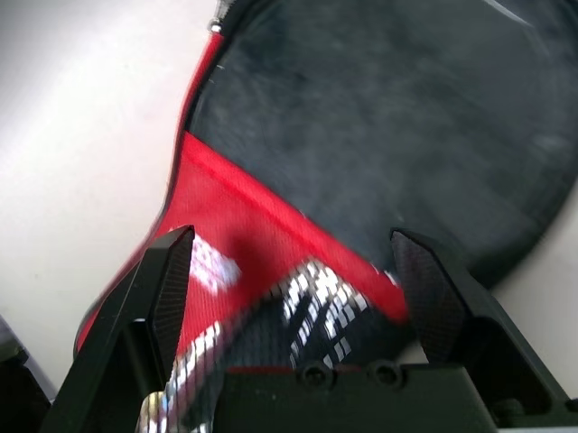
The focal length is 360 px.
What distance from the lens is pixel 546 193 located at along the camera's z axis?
0.150 metres

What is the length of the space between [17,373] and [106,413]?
15.8cm

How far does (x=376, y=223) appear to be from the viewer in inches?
6.19

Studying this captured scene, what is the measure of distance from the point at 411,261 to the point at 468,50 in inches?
4.29

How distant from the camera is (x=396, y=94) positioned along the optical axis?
16.3 centimetres

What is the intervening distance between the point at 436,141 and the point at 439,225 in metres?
0.038

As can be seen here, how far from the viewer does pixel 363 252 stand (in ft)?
0.508

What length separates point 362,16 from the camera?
0.555ft

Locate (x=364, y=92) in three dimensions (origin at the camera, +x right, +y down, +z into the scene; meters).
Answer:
(0.038, -0.058, 0.165)

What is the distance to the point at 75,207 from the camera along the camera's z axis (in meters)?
0.185

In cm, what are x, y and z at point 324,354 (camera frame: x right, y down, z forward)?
(1.7, 5.8, 14.9)

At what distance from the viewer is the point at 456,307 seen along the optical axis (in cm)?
8.7

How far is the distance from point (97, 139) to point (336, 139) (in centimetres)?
12.6

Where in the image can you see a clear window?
(361, 135)

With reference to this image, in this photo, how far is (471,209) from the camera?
15.3 centimetres
